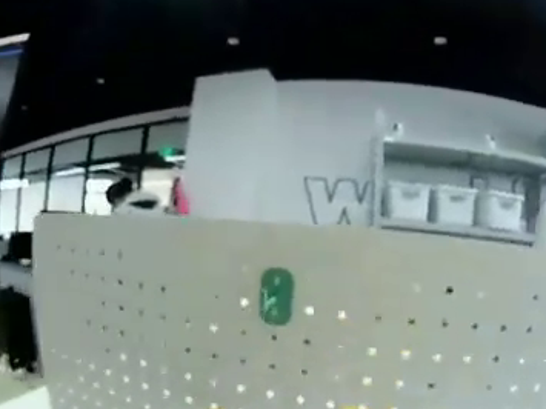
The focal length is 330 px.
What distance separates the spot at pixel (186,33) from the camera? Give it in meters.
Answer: Roughly 2.423 meters.
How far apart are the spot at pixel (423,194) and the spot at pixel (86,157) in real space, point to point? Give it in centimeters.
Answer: I get 432.8 centimeters.
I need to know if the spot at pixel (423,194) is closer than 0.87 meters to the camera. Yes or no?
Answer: no
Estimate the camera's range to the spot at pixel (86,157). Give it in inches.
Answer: About 164.5 inches.
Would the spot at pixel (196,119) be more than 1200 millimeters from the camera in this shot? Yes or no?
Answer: yes
